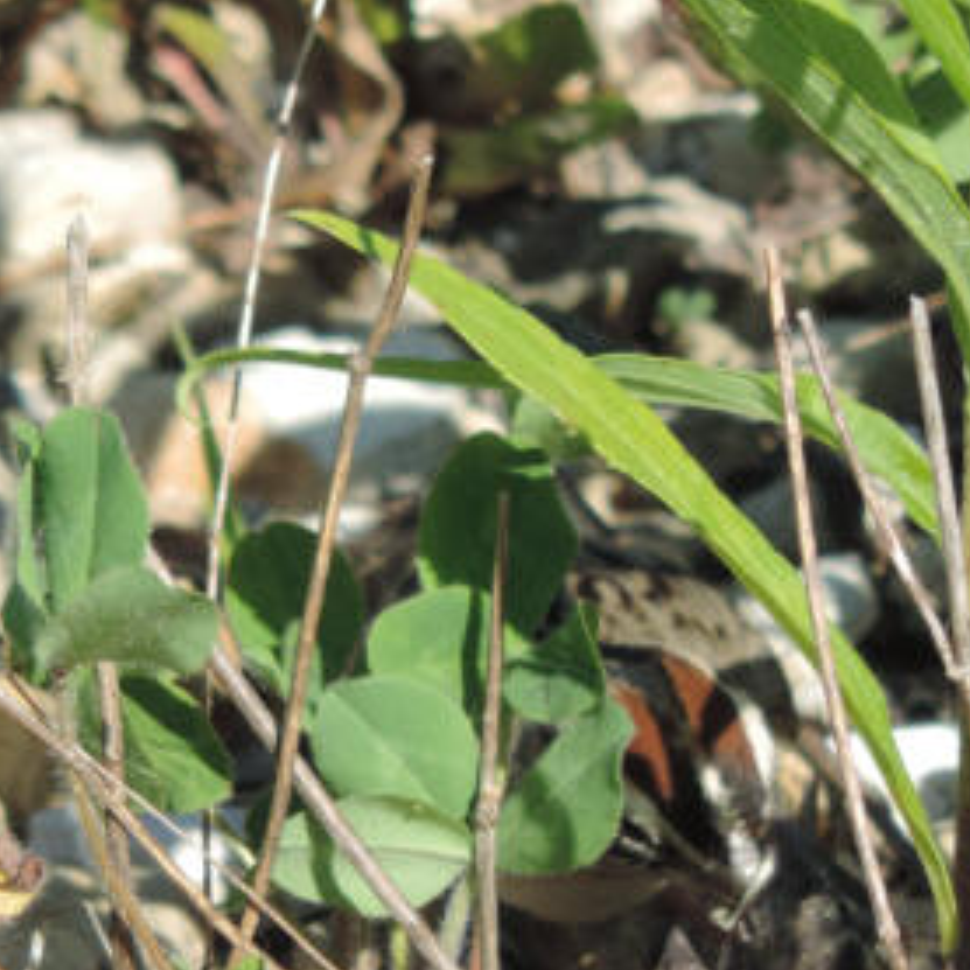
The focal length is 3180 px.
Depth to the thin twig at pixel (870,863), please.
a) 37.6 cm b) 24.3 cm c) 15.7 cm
a
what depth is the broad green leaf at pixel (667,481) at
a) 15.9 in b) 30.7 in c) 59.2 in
a
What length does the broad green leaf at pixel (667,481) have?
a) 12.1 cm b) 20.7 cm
a
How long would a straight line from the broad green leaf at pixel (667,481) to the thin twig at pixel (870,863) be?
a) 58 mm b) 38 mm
a
